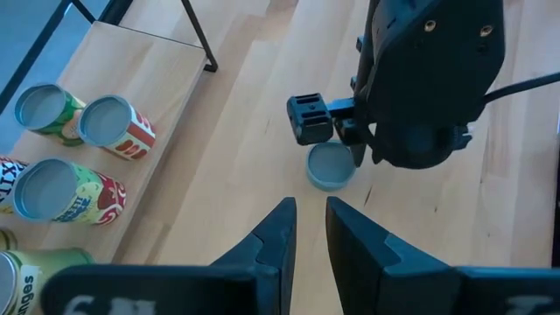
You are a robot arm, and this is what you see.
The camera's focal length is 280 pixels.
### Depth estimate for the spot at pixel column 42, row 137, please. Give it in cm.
38.7 centimeters

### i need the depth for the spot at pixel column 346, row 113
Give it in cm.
27.1 centimeters

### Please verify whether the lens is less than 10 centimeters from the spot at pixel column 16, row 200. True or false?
False

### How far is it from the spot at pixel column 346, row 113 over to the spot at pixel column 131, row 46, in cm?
35.0 centimeters

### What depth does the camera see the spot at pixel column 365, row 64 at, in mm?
237 millimeters

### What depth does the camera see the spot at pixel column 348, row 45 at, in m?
0.456 meters

